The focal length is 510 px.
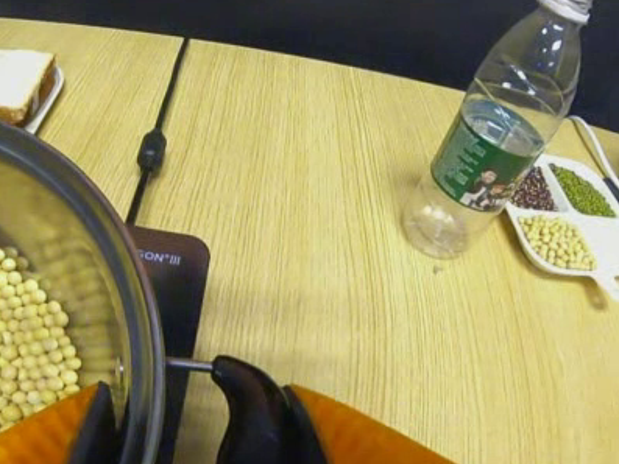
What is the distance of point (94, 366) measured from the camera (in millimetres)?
160

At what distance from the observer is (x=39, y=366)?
16.1 cm

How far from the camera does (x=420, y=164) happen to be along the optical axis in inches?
16.37

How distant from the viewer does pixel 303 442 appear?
11.4 centimetres

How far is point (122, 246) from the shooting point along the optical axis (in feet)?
0.463

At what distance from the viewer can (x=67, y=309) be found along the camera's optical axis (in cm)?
17.5

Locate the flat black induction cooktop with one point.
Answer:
(169, 276)

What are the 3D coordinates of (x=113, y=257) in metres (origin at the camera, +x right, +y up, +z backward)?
(-0.056, -0.009, -0.142)

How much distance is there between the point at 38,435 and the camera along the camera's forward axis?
97 millimetres

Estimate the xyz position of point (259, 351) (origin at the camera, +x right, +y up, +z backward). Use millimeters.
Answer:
(-23, -69, -256)

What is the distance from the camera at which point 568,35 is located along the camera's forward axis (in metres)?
0.216
